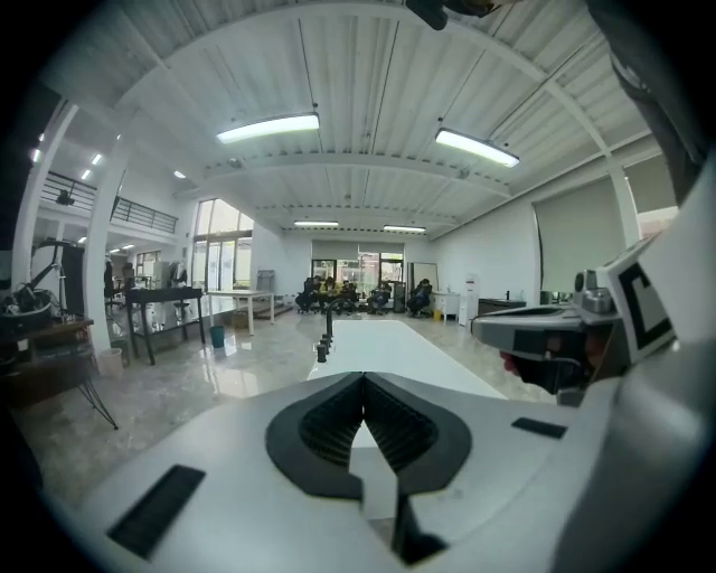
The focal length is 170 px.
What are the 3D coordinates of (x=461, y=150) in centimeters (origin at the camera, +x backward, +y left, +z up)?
(-182.6, -145.4, 199.0)

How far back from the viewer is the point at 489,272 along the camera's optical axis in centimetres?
346.2

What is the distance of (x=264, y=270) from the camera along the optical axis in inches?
213.36

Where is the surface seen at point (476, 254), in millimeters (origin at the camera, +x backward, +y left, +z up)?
(-3900, -3022, 884)

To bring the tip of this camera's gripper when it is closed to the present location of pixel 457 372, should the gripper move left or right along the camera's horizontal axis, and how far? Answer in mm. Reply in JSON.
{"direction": "right", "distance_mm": 465}

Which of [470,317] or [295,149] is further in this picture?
[470,317]

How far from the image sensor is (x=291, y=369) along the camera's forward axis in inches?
69.14

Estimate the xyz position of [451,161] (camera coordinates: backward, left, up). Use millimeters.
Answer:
(-2123, -1436, 2005)

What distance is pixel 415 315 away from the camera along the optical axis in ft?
17.69

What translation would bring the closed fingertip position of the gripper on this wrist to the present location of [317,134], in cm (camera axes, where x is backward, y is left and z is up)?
(-165.3, 58.5, 210.0)

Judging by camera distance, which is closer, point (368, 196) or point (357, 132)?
point (357, 132)

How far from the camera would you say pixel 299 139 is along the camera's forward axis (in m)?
1.81

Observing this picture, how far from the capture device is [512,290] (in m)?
2.81

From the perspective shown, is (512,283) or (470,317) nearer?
(512,283)

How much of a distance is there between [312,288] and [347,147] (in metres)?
3.97

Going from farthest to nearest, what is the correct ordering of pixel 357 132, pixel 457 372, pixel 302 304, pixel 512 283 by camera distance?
1. pixel 302 304
2. pixel 512 283
3. pixel 357 132
4. pixel 457 372

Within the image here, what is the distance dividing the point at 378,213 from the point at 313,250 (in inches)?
100.67

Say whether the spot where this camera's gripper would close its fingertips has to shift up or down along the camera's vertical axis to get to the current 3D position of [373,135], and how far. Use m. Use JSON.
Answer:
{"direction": "up", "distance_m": 2.071}

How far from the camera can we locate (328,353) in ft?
3.13

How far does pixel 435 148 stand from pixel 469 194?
5.355 ft

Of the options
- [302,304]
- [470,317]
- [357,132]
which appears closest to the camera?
[357,132]

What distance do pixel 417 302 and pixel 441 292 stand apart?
2.575ft

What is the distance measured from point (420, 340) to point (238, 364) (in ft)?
6.68

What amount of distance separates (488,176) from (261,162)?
3.82 metres

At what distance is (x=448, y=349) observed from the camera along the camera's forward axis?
2.47 metres

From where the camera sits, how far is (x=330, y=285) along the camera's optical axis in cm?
536.4

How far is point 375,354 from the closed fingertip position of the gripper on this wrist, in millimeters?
949
